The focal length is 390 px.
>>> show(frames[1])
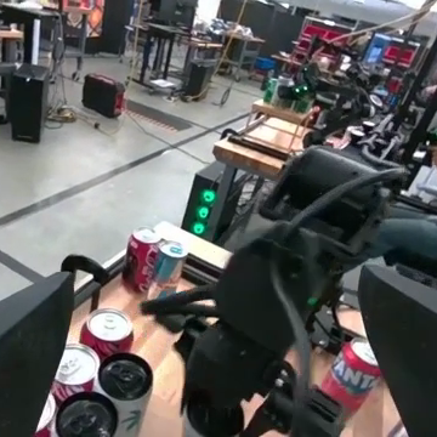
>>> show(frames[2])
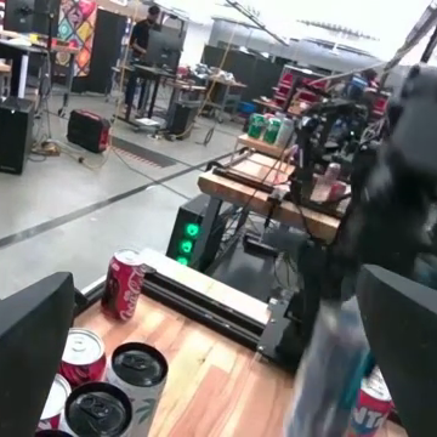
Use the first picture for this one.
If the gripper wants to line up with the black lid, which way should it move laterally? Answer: Left
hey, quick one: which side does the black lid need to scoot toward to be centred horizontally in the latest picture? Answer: Right
